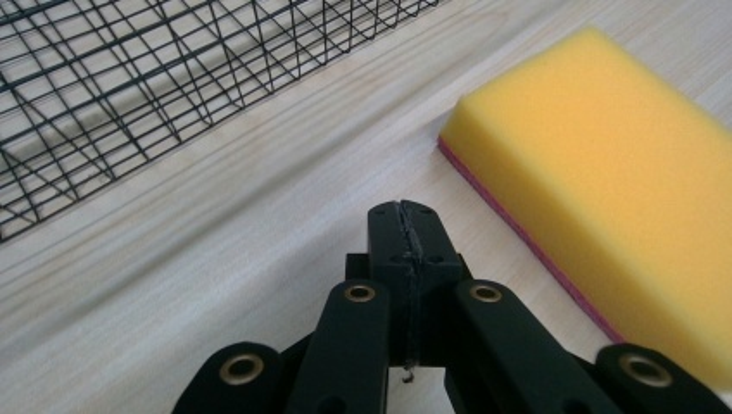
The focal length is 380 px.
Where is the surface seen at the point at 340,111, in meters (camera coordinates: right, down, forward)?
(-0.010, -0.040, 0.155)

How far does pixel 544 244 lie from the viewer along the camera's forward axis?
129mm

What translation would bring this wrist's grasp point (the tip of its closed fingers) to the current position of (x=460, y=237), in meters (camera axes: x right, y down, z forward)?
(0.024, 0.003, 0.023)

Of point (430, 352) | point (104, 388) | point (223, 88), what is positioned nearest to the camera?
point (430, 352)

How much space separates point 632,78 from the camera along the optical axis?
13.4 centimetres

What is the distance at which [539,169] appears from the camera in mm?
117

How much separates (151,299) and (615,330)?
15.1cm

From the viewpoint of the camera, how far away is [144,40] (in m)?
0.162

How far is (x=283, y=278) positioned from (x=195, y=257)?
0.031 meters

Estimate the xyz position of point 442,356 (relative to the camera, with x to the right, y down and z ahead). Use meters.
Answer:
(0.016, 0.032, 0.079)

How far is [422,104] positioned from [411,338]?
10.8 centimetres

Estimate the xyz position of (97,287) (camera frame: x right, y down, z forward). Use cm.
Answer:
(-8.7, 2.6, 12.1)

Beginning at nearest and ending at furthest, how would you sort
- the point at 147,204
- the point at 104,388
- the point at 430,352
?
1. the point at 430,352
2. the point at 104,388
3. the point at 147,204

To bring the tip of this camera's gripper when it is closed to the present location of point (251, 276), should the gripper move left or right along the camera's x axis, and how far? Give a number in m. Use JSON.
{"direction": "left", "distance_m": 0.048}

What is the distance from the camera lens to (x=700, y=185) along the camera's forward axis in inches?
4.61

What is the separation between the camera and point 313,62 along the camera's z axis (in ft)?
0.538

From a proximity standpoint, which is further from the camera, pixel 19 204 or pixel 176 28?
pixel 176 28

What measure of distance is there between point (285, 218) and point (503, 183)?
0.077 metres

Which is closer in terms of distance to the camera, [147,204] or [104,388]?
[104,388]

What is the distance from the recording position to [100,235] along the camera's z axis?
127 millimetres

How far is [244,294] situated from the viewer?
123 millimetres

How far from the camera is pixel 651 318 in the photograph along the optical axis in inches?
4.22

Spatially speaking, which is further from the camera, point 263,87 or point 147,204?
point 263,87

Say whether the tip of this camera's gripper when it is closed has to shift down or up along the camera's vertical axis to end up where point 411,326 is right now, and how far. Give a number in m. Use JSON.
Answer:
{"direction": "down", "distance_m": 0.018}

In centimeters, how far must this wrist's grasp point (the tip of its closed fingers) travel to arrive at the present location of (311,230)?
3.5

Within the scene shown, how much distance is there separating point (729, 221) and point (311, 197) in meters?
0.132

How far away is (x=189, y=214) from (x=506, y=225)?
0.115 metres
